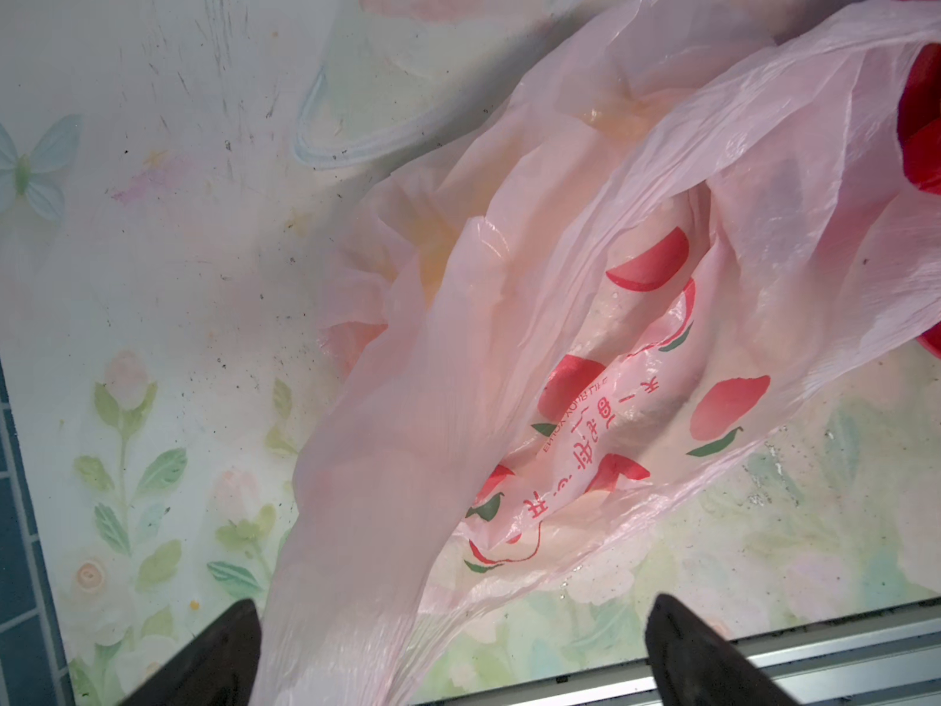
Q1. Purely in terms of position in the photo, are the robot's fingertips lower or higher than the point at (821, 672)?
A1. Higher

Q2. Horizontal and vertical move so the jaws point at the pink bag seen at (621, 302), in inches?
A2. 4.8 inches to the right, then 0.5 inches up

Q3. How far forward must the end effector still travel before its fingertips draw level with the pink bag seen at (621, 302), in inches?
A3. Around 8.1 inches

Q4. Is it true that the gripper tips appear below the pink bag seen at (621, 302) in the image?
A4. Yes

